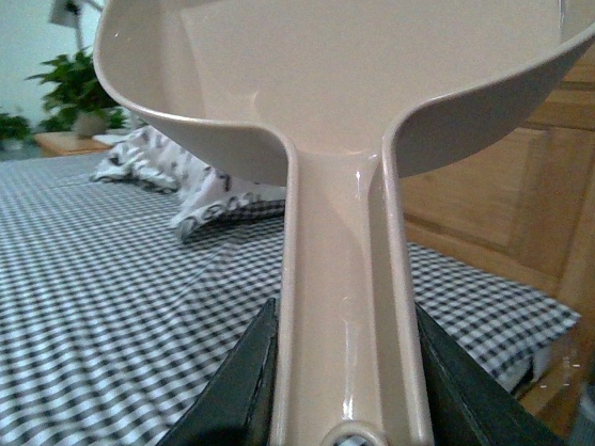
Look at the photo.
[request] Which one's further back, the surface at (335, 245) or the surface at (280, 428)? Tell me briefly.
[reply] It's the surface at (335, 245).
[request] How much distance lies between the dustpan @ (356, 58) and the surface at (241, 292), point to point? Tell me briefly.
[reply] Looks like 47.4 cm.
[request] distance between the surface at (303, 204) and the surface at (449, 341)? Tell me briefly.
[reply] 4.9 cm or so.
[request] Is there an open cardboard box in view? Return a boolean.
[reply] False
